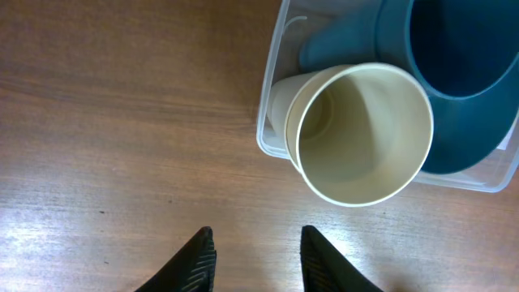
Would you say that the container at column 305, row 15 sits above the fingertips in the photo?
Yes

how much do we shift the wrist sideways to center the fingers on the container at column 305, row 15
57 mm right

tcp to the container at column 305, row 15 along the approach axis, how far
Around 304 mm

